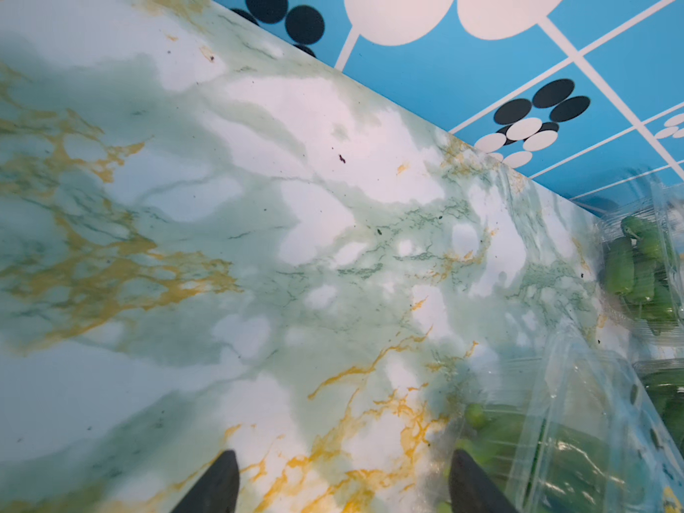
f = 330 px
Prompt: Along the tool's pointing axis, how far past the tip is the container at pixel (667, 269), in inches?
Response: About 8.9in

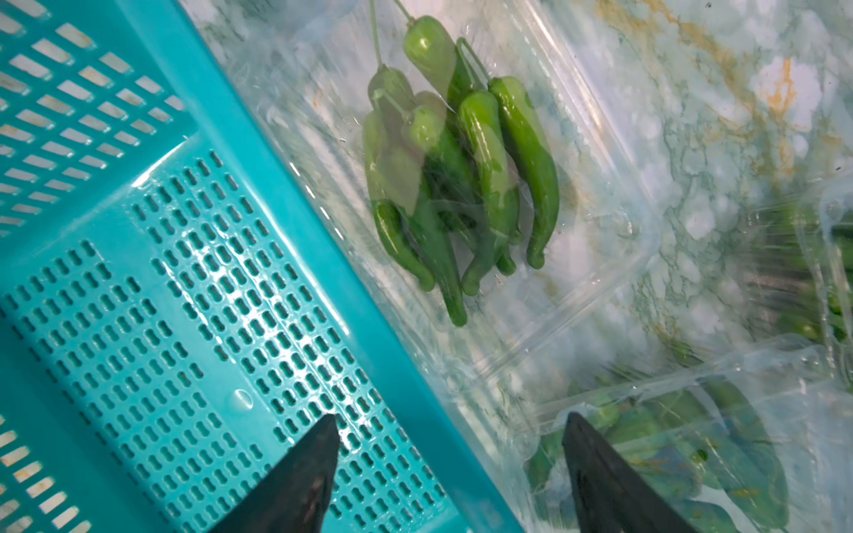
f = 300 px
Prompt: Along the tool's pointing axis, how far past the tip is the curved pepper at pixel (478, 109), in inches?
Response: About 3.8in

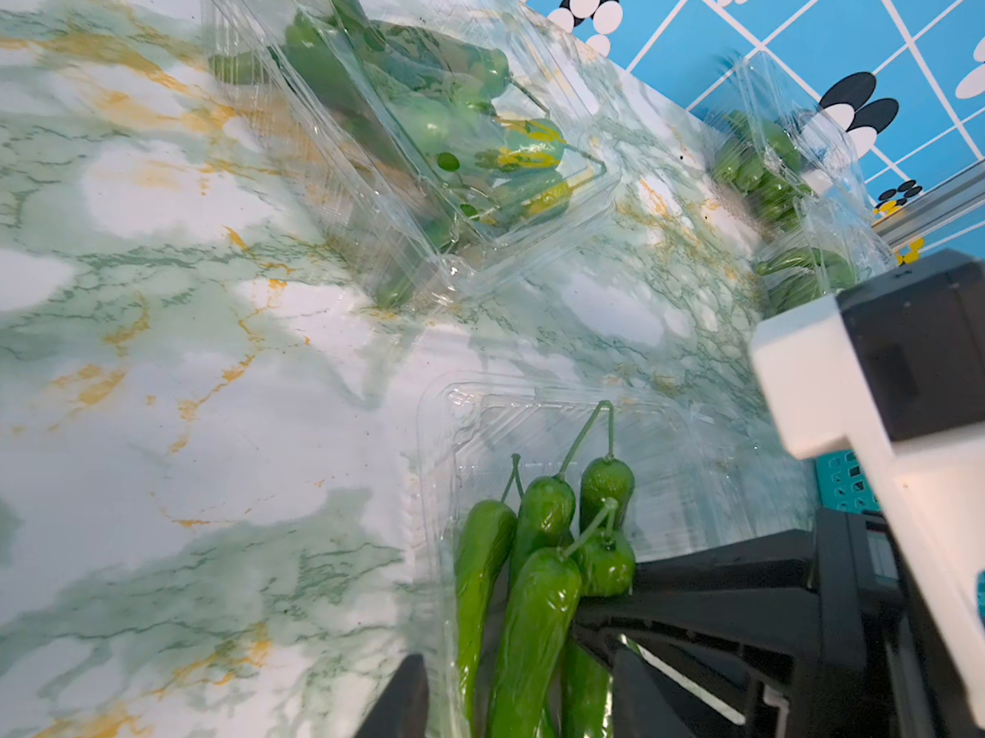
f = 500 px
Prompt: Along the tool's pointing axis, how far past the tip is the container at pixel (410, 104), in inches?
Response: About 6.4in

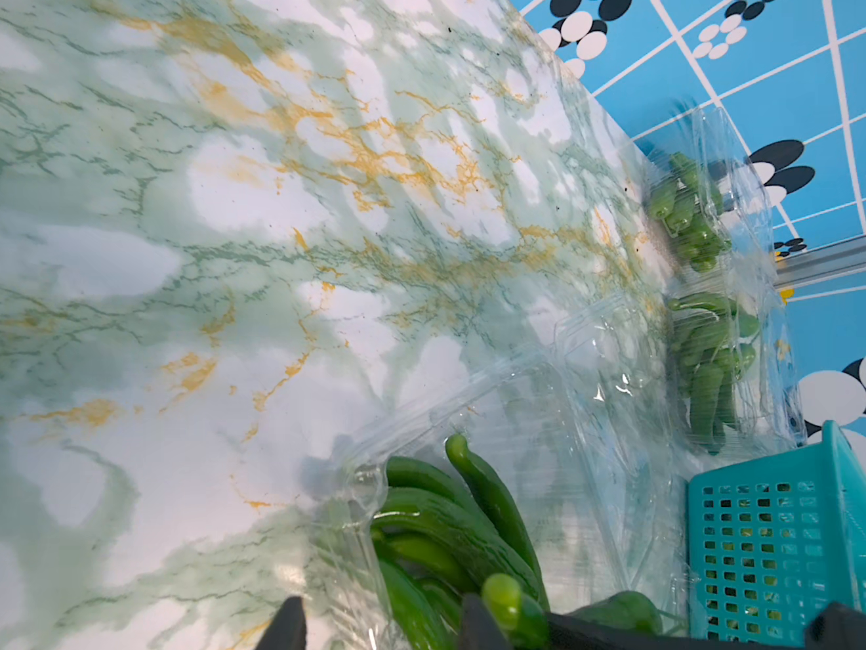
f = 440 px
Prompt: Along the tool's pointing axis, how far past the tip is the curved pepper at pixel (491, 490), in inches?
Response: About 4.0in

